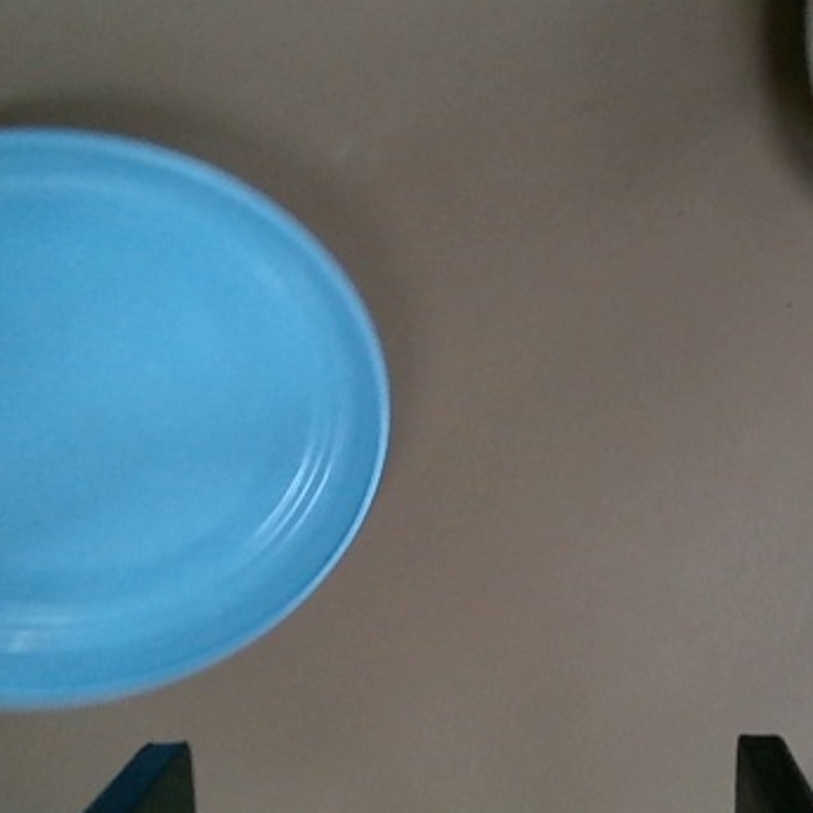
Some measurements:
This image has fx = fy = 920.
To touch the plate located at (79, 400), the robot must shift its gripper 13.5 centimetres to the left, 5.4 centimetres up and 13.3 centimetres forward.
